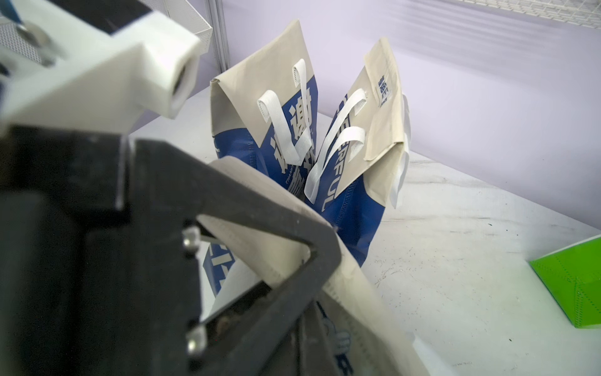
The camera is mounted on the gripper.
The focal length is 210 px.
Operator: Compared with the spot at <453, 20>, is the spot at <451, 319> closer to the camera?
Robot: yes
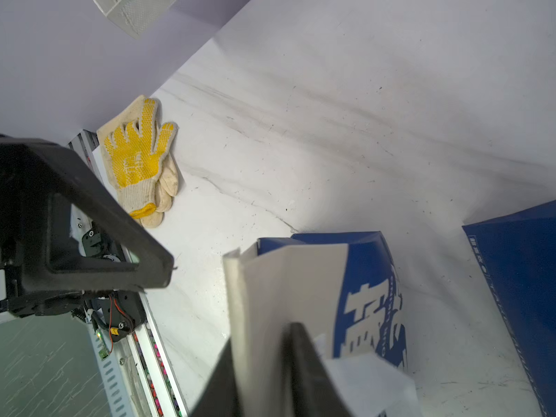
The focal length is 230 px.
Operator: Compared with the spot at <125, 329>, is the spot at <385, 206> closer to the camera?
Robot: yes
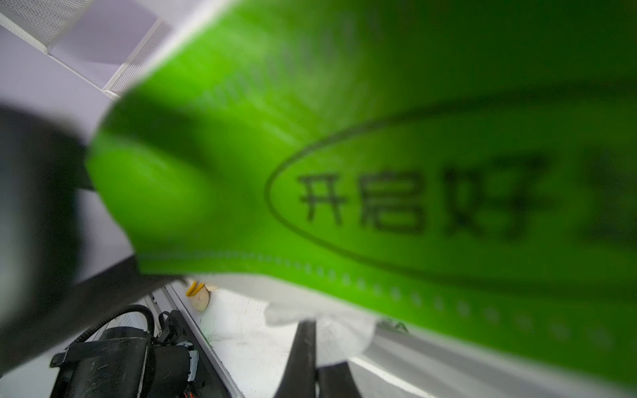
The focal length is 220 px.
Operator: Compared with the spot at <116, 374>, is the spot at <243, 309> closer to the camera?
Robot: no
